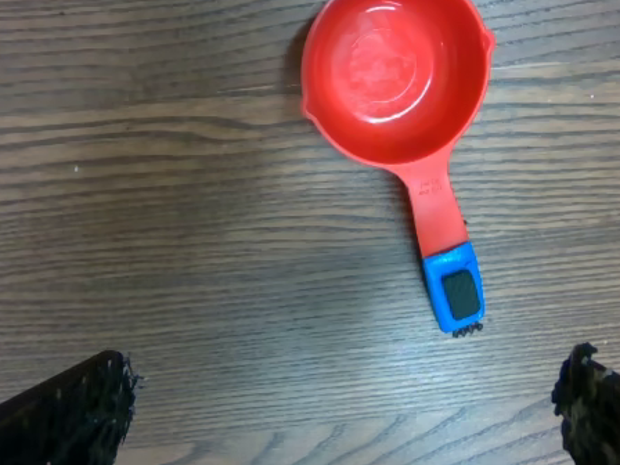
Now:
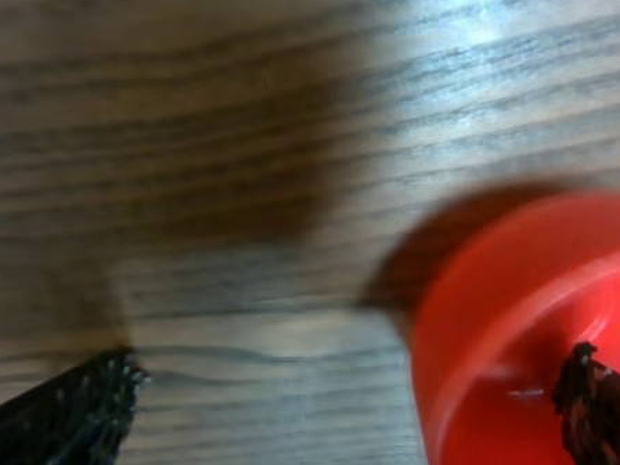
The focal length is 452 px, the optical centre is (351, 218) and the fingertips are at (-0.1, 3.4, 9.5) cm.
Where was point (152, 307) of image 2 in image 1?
[182, 91]
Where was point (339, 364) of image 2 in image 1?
[284, 130]
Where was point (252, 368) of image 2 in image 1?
[236, 132]
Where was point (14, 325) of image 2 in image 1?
[108, 101]
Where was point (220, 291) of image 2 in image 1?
[217, 82]
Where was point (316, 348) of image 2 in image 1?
[269, 119]
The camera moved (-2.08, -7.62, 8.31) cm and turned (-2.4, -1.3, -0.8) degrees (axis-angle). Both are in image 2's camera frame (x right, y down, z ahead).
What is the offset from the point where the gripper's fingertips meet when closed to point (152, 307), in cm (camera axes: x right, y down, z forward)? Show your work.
Same point in image 1: (182, 91)
Lens distortion: small
With the camera's turn undone = (182, 91) rotated by (2.4, 1.3, 0.8) degrees = (193, 69)
Parallax in y = 69 - 307 = -238 px
Pixels from centre = 69 - 218 = -149 px
Depth = (focal length · move down - pixels from centre · move ahead) / parallax = (452 · (-7.62) - (-149) · 8.31) / (-238) = (-3444.24 - (-1238.19)) / (-238) = -2206.05 / (-238) = 9.3 cm
Right of the camera = (x - centre x) · depth / focal length = (152 - 351) · 9.3 / 452 = -4.1 cm
Down from the camera = (y - centre y) · depth / focal length = (307 - 218) · 9.3 / 452 = 1.8 cm
Offset = (right, down, depth) - fingertips = (-4.1, 1.8, 9.3) - (-0.1, 3.4, 9.5) = (-4.0, -1.6, -0.2) cm
Is that point where the fingertips would close? maybe
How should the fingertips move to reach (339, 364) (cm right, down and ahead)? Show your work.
Same point in image 1: (284, 130)
Lens distortion: small
With the camera's turn undone = (284, 130) rotated by (2.4, 1.3, 0.8) degrees = (295, 110)
Parallax in y = 110 - 364 = -254 px
Pixels from centre = 110 - 218 = -108 px
Depth = (focal length · move down - pixels from centre · move ahead) / parallax = (452 · (-7.62) - (-108) · 8.31) / (-254) = (-3444.24 - (-897.48)) / (-254) = -2546.76 / (-254) = 10.0 cm
Right of the camera = (x - centre x) · depth / focal length = (339 - 351) · 10.0 / 452 = -0.3 cm
Down from the camera = (y - centre y) · depth / focal length = (364 - 218) · 10.0 / 452 = 3.2 cm
Offset = (right, down, depth) - fingertips = (-0.3, 3.2, 10.0) - (-0.1, 3.4, 9.5) = (-0.2, -0.2, 0.5) cm
Is that point where the fingertips would close? yes
